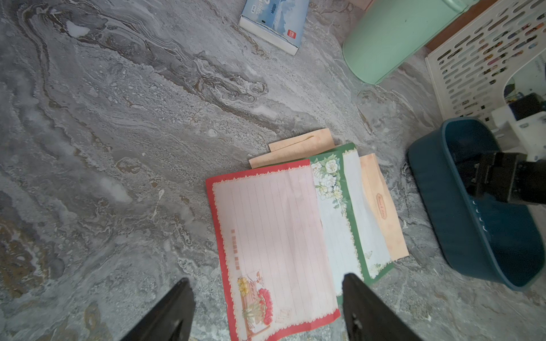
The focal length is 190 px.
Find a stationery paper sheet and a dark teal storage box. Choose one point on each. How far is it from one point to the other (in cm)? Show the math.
Stationery paper sheet: at (279, 290), depth ≈ 21.2 cm
Dark teal storage box: at (480, 252), depth ≈ 25.6 cm
Offset across the image ≈ 27.4 cm
Depth offset = 25.6 − 21.2 = 4.4 cm
Distance = √(offset across the image² + depth offset²) = √(27.4² + 4.4²) = 27.8 cm
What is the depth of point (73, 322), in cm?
15.5
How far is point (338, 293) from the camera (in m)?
0.22
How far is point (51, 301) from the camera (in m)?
0.15
